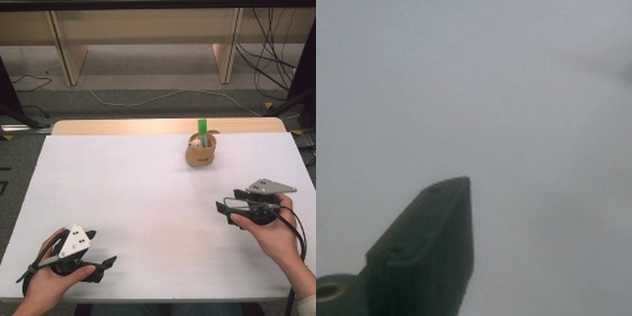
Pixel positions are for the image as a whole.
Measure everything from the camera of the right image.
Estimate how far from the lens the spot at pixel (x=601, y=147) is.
22.6 cm
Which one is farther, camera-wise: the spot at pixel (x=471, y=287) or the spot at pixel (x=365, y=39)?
The spot at pixel (x=365, y=39)
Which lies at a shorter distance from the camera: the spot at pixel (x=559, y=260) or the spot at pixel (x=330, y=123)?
The spot at pixel (x=559, y=260)
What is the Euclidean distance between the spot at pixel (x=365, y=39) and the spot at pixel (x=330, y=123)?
9.5 cm
